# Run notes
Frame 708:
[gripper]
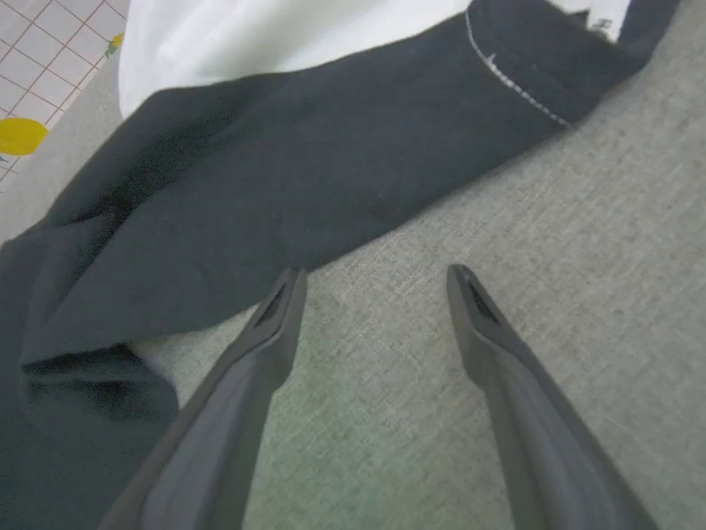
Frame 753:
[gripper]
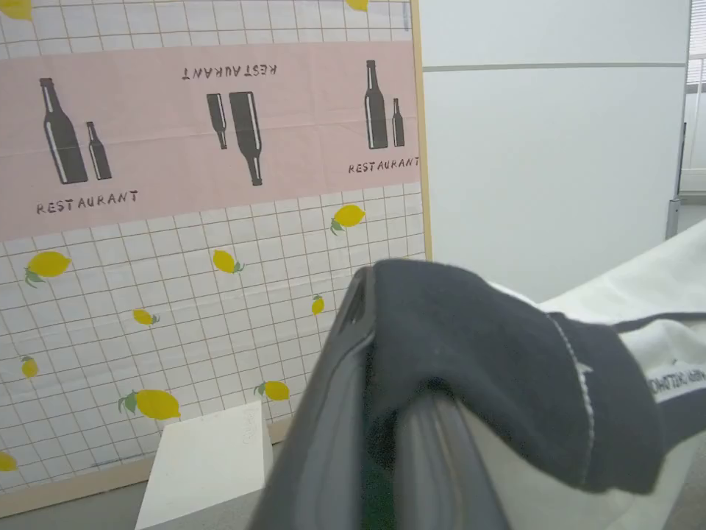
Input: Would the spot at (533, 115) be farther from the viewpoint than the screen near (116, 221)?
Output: Yes.
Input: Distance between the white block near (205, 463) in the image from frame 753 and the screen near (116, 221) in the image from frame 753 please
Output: 506 mm.
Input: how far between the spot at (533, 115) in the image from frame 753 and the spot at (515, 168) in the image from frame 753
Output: 171 mm.
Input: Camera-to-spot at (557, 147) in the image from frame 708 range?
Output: 96 mm.
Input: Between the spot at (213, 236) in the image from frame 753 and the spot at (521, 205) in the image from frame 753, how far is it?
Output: 957 mm.
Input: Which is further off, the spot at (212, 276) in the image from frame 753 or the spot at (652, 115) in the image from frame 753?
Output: The spot at (652, 115) in the image from frame 753.
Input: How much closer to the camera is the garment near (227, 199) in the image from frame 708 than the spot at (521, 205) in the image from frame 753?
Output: 1035 mm.
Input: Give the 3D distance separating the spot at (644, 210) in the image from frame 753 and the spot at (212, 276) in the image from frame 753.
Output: 1555 mm.
